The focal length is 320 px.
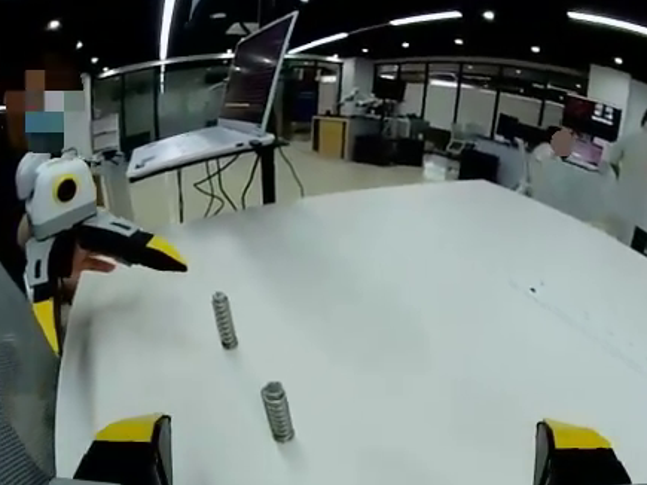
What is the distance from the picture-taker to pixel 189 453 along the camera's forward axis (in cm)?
17.6

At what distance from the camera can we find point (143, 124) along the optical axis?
4931 mm

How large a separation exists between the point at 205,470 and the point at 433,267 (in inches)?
14.88

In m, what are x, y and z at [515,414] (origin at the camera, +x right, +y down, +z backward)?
(0.161, 0.140, -0.199)

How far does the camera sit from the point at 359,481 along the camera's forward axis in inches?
6.38

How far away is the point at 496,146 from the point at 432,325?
177.17 inches

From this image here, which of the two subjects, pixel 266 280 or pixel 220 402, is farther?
pixel 266 280

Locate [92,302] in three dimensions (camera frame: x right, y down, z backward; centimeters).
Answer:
(-31.7, 6.8, -34.1)

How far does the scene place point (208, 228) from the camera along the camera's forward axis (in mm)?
555

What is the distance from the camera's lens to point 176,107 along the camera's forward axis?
5.034 metres

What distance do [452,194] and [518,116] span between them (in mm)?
4993

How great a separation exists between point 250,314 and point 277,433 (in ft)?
0.511

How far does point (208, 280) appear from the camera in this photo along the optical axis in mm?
390

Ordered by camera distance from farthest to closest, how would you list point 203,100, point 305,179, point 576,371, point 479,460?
1. point 203,100
2. point 305,179
3. point 576,371
4. point 479,460

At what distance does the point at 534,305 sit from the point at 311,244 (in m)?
0.338

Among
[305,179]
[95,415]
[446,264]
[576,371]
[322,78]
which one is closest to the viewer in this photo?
[95,415]

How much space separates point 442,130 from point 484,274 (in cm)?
531.3

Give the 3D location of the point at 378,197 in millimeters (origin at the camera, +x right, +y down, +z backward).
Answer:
(128, -108, -730)

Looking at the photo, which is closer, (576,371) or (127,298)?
(576,371)

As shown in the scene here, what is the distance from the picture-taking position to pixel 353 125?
4.790 m

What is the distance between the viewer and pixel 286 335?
11.76 inches

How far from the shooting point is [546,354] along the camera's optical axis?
0.854ft

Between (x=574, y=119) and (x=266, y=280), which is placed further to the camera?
(x=574, y=119)
